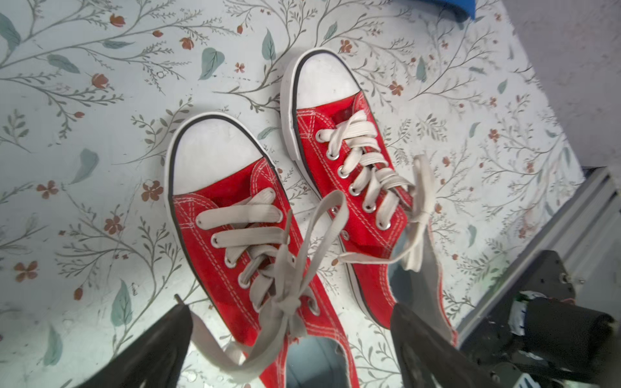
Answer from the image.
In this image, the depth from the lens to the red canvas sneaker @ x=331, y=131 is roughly 18.0 cm.
